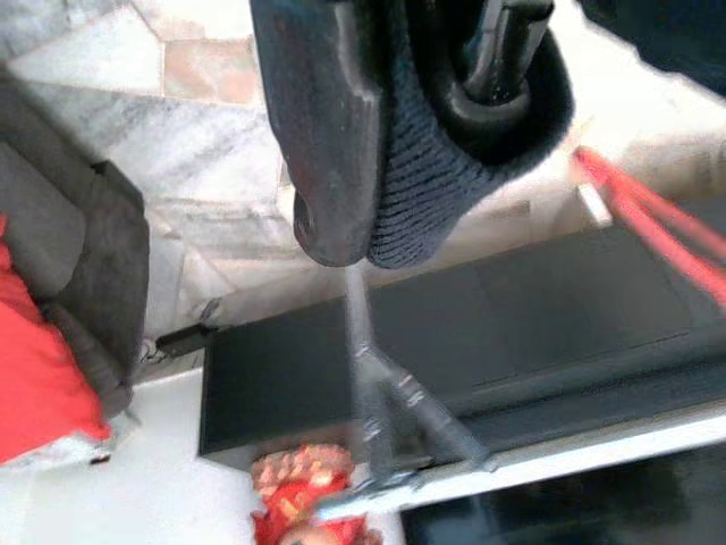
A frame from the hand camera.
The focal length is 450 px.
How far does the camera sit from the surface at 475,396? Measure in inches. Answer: 37.6 in
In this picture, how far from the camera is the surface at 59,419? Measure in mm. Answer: 651 mm
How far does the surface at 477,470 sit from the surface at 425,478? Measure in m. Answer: 0.041 m
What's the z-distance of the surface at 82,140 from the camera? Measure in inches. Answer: 38.6 in
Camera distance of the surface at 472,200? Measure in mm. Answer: 84 mm
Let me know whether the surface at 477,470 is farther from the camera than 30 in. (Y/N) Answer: N
